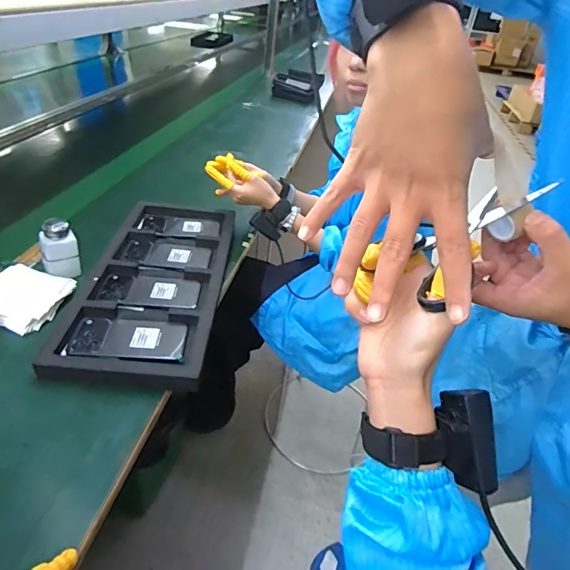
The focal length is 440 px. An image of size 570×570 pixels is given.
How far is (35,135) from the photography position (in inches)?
51.79

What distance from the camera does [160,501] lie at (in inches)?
46.27

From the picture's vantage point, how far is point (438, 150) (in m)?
0.278

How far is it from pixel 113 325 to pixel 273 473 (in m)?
0.812

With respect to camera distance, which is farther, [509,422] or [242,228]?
[242,228]

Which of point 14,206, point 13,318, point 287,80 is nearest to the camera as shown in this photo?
point 13,318

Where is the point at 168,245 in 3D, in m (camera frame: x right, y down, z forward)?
(-0.228, -0.079, 0.849)

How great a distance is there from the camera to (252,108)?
170.8cm

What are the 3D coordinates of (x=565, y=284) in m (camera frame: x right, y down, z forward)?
(0.222, -0.002, 0.357)

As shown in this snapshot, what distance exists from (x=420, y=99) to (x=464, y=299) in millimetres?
128

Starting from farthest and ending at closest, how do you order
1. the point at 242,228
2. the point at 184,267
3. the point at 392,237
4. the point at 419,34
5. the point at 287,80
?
the point at 287,80 > the point at 242,228 > the point at 184,267 > the point at 392,237 > the point at 419,34

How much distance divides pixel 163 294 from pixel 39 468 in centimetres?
30.9

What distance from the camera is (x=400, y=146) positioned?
0.289m

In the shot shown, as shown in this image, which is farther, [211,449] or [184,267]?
[211,449]

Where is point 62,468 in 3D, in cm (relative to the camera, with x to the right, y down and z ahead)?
(-24.9, 20.2, 50.6)

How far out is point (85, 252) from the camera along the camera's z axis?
776 millimetres

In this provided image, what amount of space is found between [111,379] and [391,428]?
1.347 ft

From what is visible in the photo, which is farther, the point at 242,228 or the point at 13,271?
the point at 242,228

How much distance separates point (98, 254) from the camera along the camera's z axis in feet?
2.577

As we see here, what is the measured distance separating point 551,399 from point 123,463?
49.4cm

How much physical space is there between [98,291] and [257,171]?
0.407m

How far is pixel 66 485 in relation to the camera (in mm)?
496

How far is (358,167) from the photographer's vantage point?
0.316 meters
